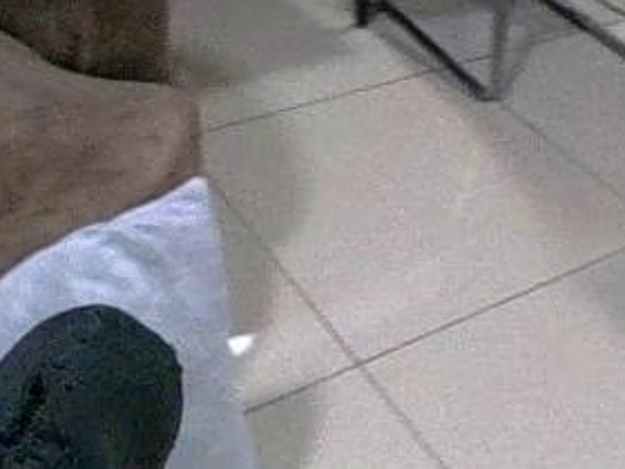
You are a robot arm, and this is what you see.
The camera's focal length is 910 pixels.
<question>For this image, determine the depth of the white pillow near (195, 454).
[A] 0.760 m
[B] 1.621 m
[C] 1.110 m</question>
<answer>[A]</answer>
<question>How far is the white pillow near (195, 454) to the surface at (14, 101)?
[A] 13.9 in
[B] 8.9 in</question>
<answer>[A]</answer>
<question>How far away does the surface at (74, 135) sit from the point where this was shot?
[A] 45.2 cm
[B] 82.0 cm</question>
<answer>[B]</answer>
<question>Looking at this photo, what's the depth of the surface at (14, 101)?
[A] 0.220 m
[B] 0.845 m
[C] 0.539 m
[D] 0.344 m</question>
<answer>[B]</answer>
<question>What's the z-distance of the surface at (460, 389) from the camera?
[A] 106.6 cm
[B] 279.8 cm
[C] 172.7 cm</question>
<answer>[A]</answer>
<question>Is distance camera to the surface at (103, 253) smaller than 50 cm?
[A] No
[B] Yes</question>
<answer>[A]</answer>
